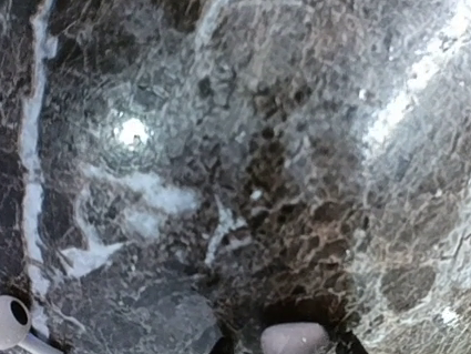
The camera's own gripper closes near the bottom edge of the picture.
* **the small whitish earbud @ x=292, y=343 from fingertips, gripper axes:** 0.0 inches right, 0.3 inches up, 0.1 inches back.
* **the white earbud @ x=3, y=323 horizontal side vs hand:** Left.
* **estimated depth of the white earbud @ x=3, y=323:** 3.1 inches.
